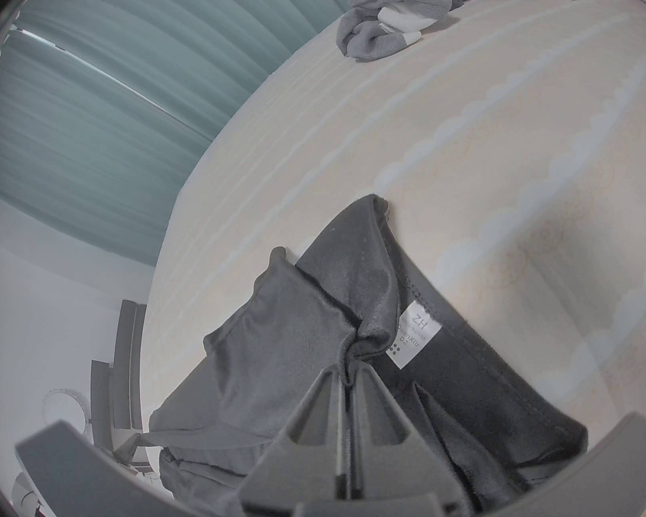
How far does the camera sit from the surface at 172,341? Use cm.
37.3cm
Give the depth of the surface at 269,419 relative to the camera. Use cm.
12.3cm
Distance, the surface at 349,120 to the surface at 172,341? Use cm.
51.1cm
